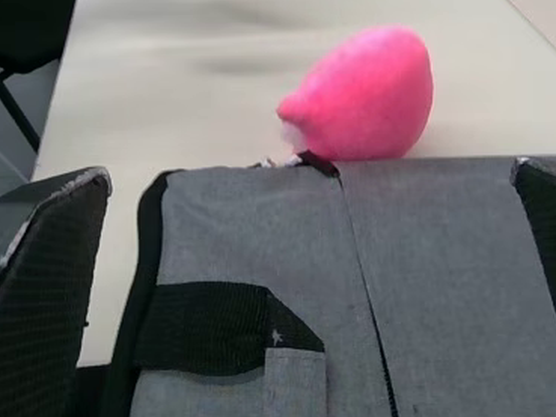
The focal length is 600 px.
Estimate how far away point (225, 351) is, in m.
0.225
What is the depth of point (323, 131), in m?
0.311
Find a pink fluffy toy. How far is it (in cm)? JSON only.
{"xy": [362, 104], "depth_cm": 30.3}
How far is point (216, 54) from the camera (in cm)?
43.3
